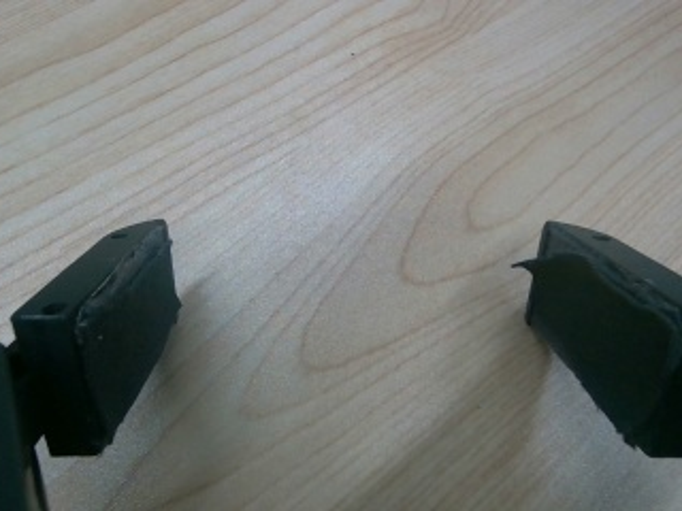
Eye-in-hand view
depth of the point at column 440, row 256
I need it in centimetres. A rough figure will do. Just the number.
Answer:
11
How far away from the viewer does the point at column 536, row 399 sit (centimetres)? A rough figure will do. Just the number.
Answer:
10
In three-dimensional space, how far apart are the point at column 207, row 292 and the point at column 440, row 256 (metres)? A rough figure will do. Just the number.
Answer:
0.05
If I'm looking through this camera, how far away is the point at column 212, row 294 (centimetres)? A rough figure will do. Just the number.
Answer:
10
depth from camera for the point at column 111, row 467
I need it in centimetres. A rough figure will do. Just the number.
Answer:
9
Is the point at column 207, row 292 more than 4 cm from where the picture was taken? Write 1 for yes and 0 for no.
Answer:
1
